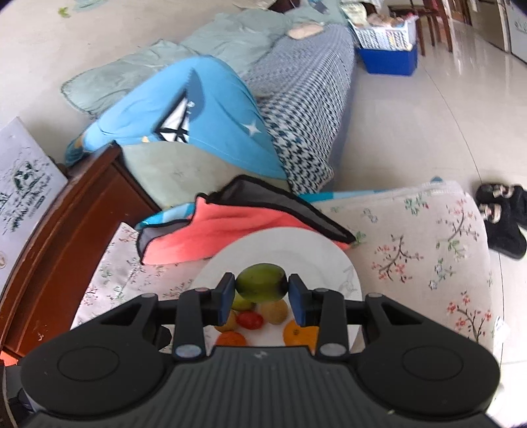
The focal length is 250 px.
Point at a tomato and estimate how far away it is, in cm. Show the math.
Location: (250, 319)
Opposite edges: (235, 320), (264, 320)
Apparent size = 264 - 235 = 29 px
Actual size: about 2.9 cm
Distance = focal length * actual size / apparent size = 250 * 2.9 / 29 = 25.0 cm
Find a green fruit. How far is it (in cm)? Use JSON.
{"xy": [261, 282], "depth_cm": 13.5}
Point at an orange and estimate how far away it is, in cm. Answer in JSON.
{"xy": [301, 334], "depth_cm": 18.7}
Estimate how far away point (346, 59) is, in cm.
96.3
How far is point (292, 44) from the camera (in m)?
1.018
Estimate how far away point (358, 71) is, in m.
1.377
